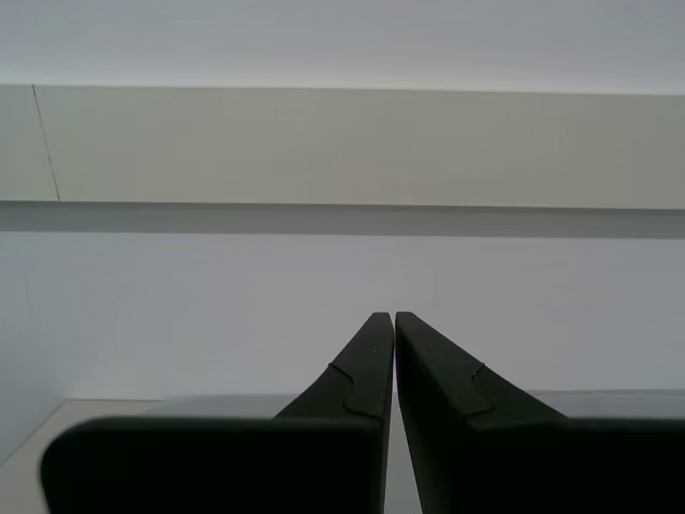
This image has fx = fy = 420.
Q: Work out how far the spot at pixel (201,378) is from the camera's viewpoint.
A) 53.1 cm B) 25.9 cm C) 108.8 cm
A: A
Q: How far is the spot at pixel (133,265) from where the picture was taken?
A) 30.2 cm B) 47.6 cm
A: B
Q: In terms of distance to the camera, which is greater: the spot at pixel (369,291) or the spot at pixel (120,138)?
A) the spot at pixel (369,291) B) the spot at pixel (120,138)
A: A
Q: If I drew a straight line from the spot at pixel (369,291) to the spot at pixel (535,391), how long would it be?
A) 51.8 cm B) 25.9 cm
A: B
